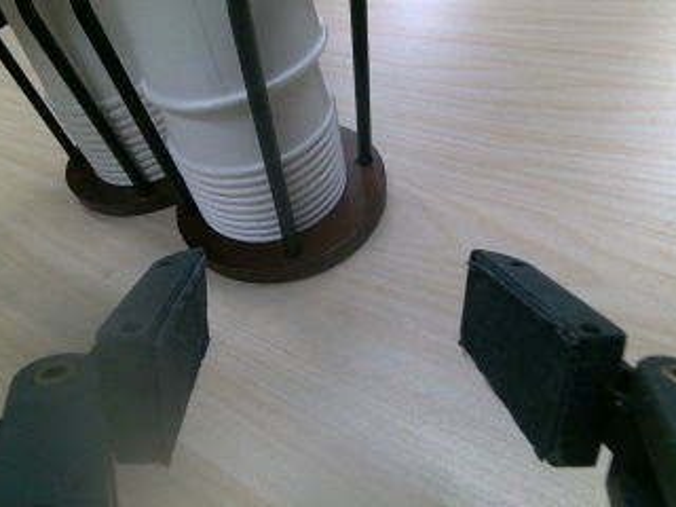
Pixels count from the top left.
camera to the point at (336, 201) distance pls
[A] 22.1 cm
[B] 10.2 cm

[A] 22.1 cm

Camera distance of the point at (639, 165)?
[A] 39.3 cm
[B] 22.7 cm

[B] 22.7 cm

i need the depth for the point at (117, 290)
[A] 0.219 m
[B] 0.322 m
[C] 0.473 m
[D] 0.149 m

[A] 0.219 m

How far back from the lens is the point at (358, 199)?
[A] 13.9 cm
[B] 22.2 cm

[B] 22.2 cm

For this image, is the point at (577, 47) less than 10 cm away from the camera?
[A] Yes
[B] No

[B] No

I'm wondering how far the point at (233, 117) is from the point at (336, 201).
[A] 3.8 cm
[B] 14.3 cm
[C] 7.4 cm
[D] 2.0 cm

[C] 7.4 cm

